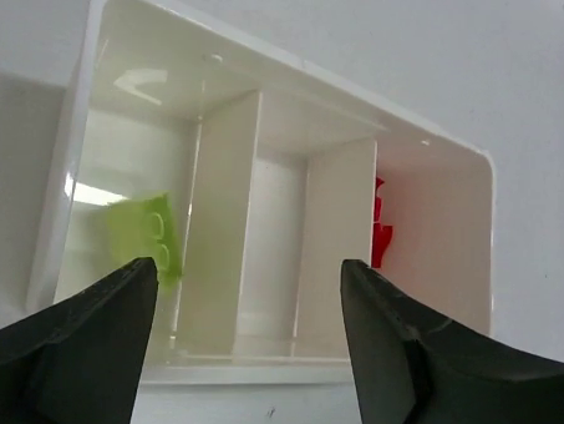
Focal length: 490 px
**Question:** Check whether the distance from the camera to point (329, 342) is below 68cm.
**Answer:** yep

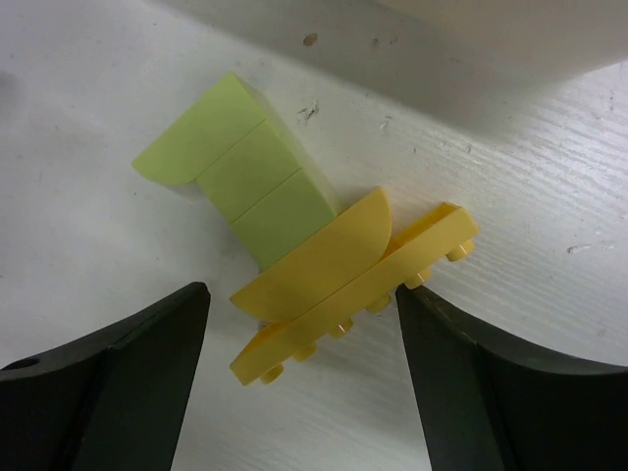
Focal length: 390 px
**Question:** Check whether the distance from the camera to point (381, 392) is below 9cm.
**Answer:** nope

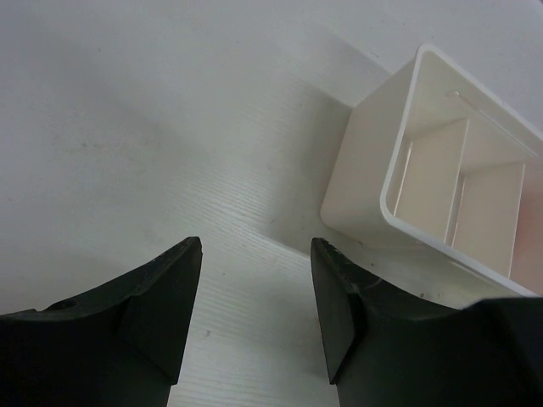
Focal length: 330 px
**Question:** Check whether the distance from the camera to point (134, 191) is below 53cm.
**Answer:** yep

